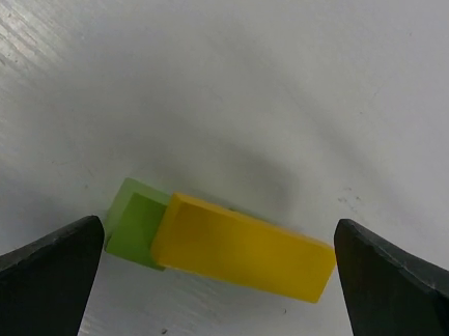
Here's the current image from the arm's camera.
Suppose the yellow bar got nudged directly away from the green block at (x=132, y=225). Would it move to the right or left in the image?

right

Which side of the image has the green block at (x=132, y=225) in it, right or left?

left

